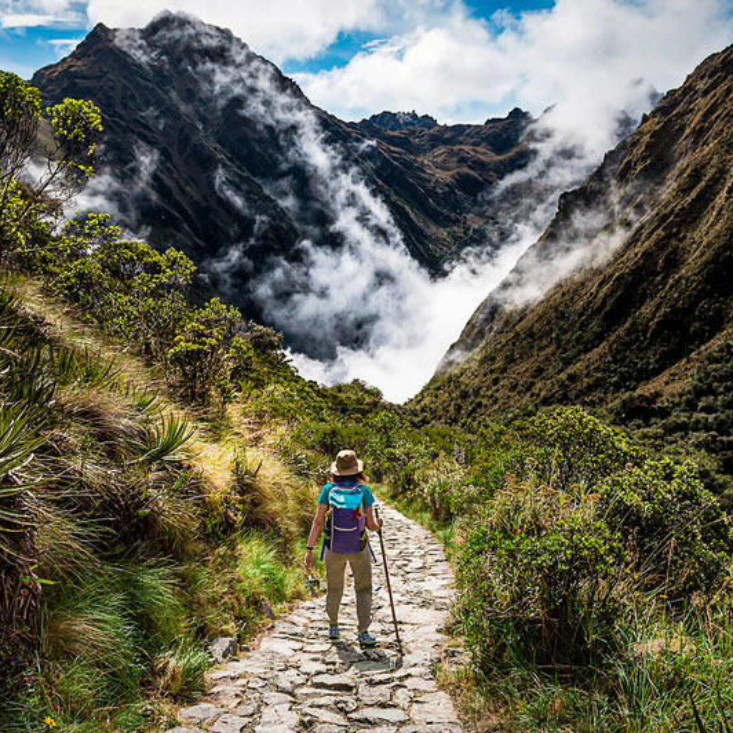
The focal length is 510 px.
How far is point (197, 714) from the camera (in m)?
3.521
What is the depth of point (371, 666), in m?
4.504
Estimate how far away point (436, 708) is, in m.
3.630
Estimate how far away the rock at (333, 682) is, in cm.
416.0
